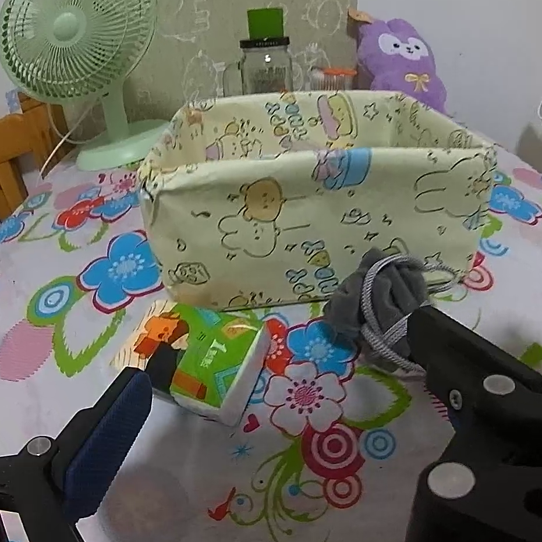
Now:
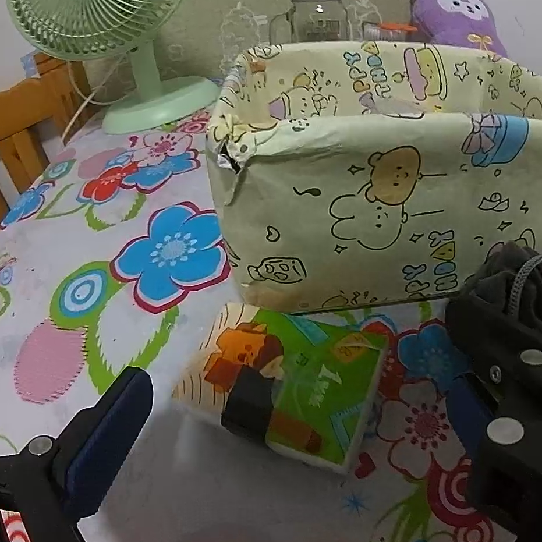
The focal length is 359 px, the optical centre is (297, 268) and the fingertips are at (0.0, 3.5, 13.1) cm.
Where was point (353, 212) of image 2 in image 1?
[235, 228]
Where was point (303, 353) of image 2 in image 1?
[202, 331]
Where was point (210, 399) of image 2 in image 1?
[135, 363]
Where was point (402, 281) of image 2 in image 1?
[288, 284]
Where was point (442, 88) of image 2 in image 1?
[353, 128]
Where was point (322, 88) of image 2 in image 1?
[249, 134]
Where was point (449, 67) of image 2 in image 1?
[359, 109]
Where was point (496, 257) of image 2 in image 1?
[361, 261]
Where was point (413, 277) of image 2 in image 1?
[297, 280]
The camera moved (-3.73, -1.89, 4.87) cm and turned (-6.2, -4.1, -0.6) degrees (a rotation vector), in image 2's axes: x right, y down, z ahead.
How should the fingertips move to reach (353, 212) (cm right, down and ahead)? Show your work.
In image 1: (235, 228)
Lens distortion: small
Corrected for the turn = (235, 228) rotated by (6.2, 4.1, 0.6) degrees = (261, 188)
Disparity in x = 261 - 353 = -92 px
Pixels from centre = 261 - 297 = -36 px
Depth = (focal length * move right - pixels from centre * move ahead) / disparity = (359 * (-3.73) - (-36) * 4.87) / (-92) = (-1339.07 - (-175.32)) / (-92) = -1163.75 / (-92) = 12.6 cm
Right of the camera = (x - centre x) * depth / focal length = (353 - 297) * 12.6 / 359 = 2.0 cm
Down from the camera = (y - centre y) * depth / focal length = (212 - 268) * 12.6 / 359 = -2.0 cm
Offset = (right, down, depth) - fingertips = (2.0, -2.0, 12.6) - (0.0, 3.5, 13.1) = (2.0, -5.5, -0.5) cm
Between the fingers? no
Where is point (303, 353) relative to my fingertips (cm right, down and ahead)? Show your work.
In image 1: (202, 331)
Lens distortion: small
Corrected for the turn = (202, 331) rotated by (6.2, 4.1, 0.6) degrees = (230, 290)
Disparity in x = 230 - 303 = -73 px
Pixels from centre = 230 - 297 = -67 px
Depth = (focal length * move right - pixels from centre * move ahead) / disparity = (359 * (-3.73) - (-67) * 4.87) / (-73) = (-1339.07 - (-326.29)) / (-73) = -1012.78 / (-73) = 13.9 cm
Right of the camera = (x - centre x) * depth / focal length = (303 - 297) * 13.9 / 359 = 0.2 cm
Down from the camera = (y - centre y) * depth / focal length = (353 - 268) * 13.9 / 359 = 3.3 cm
Offset = (right, down, depth) - fingertips = (0.2, 3.3, 13.9) - (0.0, 3.5, 13.1) = (0.2, -0.2, 0.8) cm
Between the fingers? maybe
